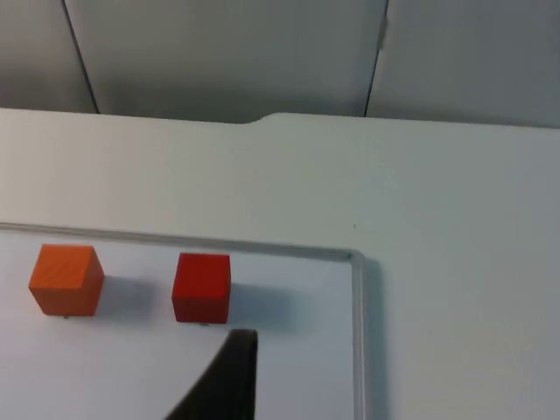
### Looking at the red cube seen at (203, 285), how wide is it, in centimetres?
About 5.3 centimetres

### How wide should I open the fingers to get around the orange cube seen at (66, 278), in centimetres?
About 7.0 centimetres

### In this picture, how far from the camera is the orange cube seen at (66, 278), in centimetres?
About 49.6 centimetres

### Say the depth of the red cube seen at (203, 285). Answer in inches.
About 19.6 inches

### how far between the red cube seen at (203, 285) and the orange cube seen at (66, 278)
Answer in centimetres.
About 12.5 centimetres

